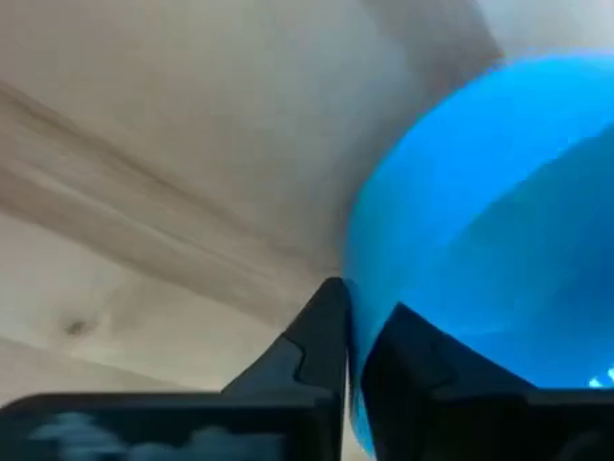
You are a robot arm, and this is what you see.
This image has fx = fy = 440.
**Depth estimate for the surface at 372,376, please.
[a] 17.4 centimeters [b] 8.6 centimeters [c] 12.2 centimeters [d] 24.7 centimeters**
b

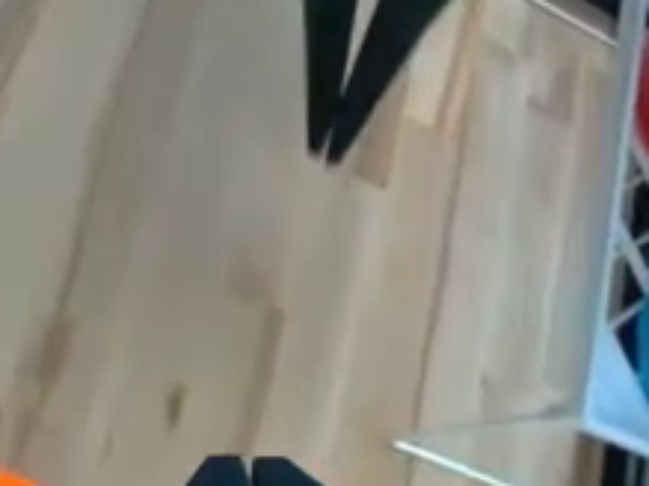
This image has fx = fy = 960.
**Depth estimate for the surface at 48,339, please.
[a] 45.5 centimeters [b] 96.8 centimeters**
a

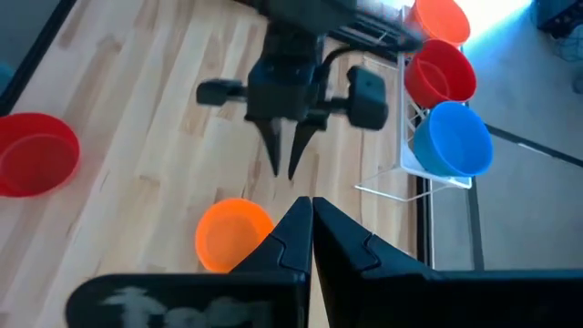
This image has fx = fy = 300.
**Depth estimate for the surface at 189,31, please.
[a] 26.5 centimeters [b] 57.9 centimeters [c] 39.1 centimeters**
b

